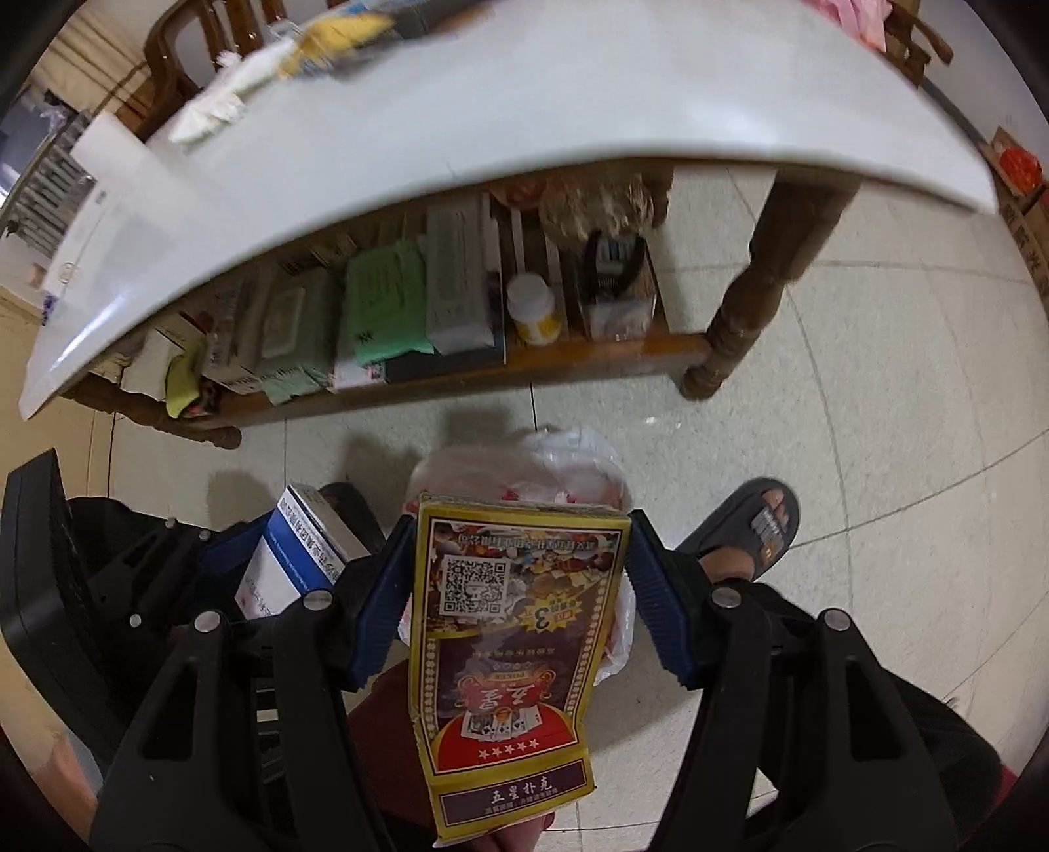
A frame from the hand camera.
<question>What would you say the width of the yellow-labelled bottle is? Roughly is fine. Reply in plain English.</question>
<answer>Around 2 inches across.</answer>
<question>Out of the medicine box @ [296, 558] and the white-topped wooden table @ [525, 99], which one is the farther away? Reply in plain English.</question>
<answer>The medicine box lies farther out.</answer>
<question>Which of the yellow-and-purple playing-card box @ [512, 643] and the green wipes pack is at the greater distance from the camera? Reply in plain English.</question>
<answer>It would be the green wipes pack.</answer>
